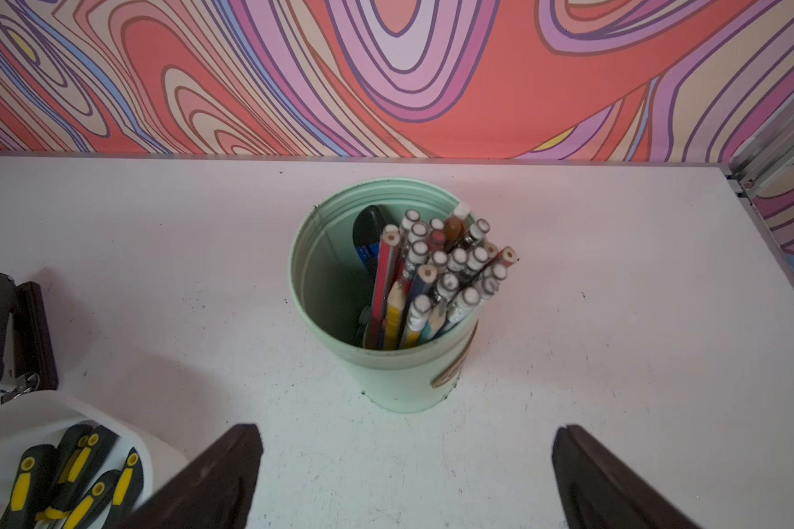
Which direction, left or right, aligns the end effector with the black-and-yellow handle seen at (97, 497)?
In the photo, the black-and-yellow handle seen at (97, 497) is found to the left of the gripper.
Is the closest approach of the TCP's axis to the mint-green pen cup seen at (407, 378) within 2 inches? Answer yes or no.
yes
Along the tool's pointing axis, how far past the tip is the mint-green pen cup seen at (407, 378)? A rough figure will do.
Counting only the direction the gripper points, the mint-green pen cup seen at (407, 378) is ahead of the jaw tips by 6 centimetres.
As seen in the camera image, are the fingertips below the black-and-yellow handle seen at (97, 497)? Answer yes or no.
No.
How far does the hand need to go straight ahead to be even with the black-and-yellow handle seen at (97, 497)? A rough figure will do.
The gripper's remaining advance to be level with the black-and-yellow handle seen at (97, 497) is 7 centimetres.
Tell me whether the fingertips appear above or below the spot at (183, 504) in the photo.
The fingertips appear above the spot at (183, 504) in the photo.
